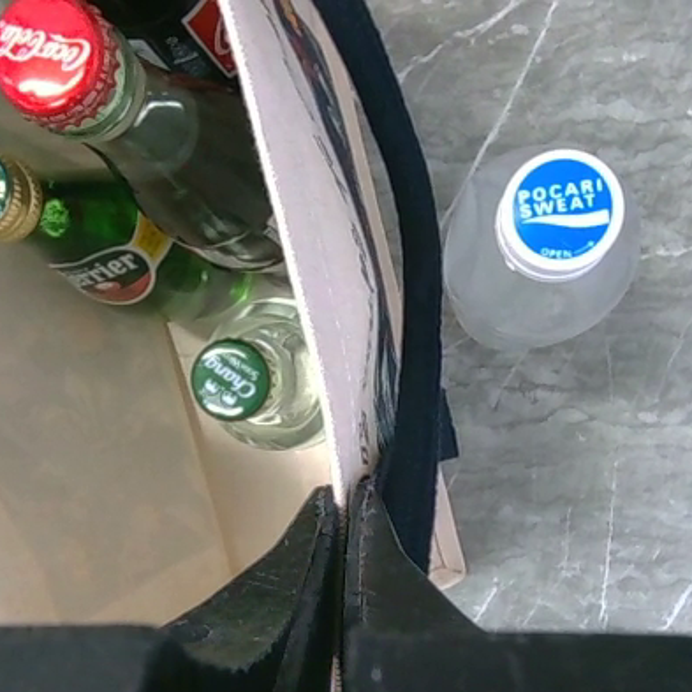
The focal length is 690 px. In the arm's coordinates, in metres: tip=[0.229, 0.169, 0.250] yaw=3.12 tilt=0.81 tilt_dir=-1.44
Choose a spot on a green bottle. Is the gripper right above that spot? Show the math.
Green bottle: pixel (85, 224)
Going straight down, the gripper lands at: (432, 418)
Gap right in the image ≈ -0.116 m
Gap up in the image ≈ 0.081 m
Image right, in the arm's axes = (cos(yaw), sin(yaw)) = (cos(3.12), sin(3.12)) = (-1.000, 0.022)
Image up, in the arm's axes = (-sin(yaw), cos(yaw)) = (-0.022, -1.000)
Move = gap right · image right + gap up · image up = -0.116 · (-1.000, 0.022) + 0.081 · (-0.022, -1.000) = (0.114, -0.084) m
New position = tip + move = (0.229, 0.169) + (0.114, -0.084) = (0.343, 0.085) m
Distance to move = √(0.114² + (-0.084)²) = 0.142 m
Lined up (within 0.02 m)? 0.142 ≥ 0.02, so no
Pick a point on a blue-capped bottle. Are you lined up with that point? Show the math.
Blue-capped bottle: pixel (543, 229)
Going straight down, the gripper lands at: (432, 418)
Gap right in the image ≈ 0.043 m
Gap up in the image ≈ 0.063 m
Image right, in the arm's axes = (cos(yaw), sin(yaw)) = (cos(3.12), sin(3.12)) = (-1.000, 0.022)
Image up, in the arm's axes = (-sin(yaw), cos(yaw)) = (-0.022, -1.000)
Move = gap right · image right + gap up · image up = 0.043 · (-1.000, 0.022) + 0.063 · (-0.022, -1.000) = (-0.044, -0.062) m
New position = tip + move = (0.229, 0.169) + (-0.044, -0.062) = (0.185, 0.107) m
Distance to move = √((-0.044)² + (-0.062)²) = 0.076 m
Lined up (within 0.02 m)? 0.076 ≥ 0.02, so no
